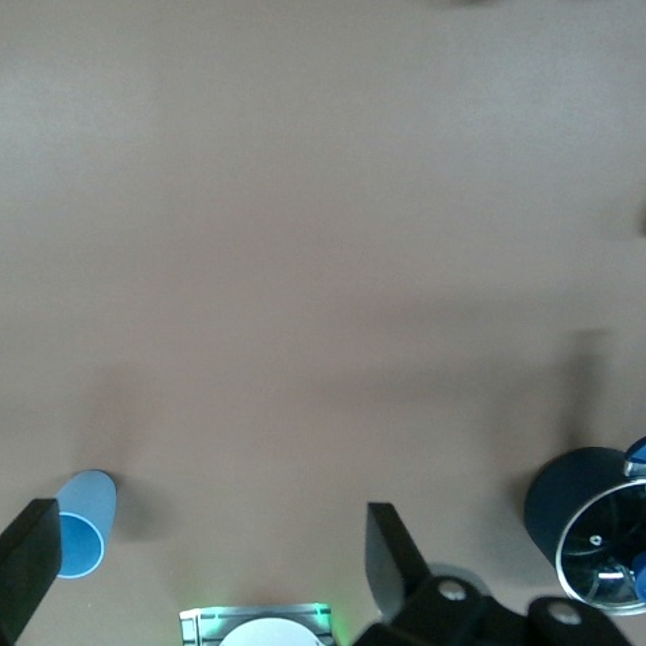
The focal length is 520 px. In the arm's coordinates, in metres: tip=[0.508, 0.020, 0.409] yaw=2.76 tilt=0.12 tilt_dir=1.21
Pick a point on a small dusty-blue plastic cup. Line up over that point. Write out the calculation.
Small dusty-blue plastic cup: at (89, 497)
Going straight down, the gripper lands at: (237, 292)
Offset right in the image ≈ -0.162 m
Offset up in the image ≈ -0.213 m
Image right, in the arm's axes = (cos(yaw), sin(yaw)) = (cos(2.76), sin(2.76)) = (-0.928, 0.372)
Image up, in the arm's axes = (-sin(yaw), cos(yaw)) = (-0.372, -0.928)
Move = offset right × image right + offset up × image up = -0.162 × (-0.928, 0.372) + (-0.213) × (-0.372, -0.928) = (0.230, 0.137) m
Target = tip + move = (0.508, 0.020) + (0.230, 0.137) = (0.738, 0.157) m
Length of the move = √(0.230² + 0.137²) = 0.268 m
Lined up already (within 0.02 m)? 0.268 ≥ 0.02, so no
